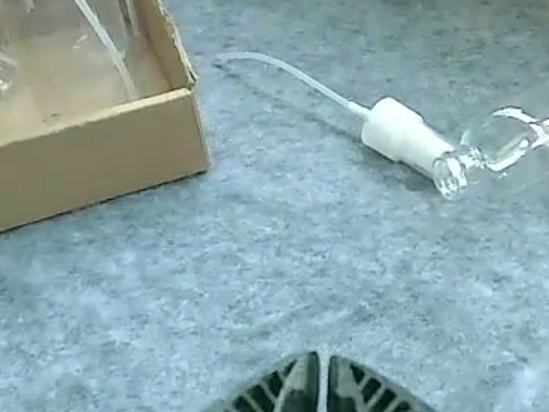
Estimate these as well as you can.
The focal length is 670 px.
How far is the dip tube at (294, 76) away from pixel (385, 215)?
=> About 10.8 cm.
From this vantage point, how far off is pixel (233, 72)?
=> About 34.9 cm.
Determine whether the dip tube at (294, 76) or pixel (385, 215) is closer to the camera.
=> Pixel (385, 215).
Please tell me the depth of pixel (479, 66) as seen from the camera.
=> About 33.2 cm.
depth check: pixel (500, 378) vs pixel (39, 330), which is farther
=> Pixel (39, 330).
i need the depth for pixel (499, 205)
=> About 26.2 cm.
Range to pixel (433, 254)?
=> About 24.8 cm.
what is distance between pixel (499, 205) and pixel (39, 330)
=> About 17.7 cm.
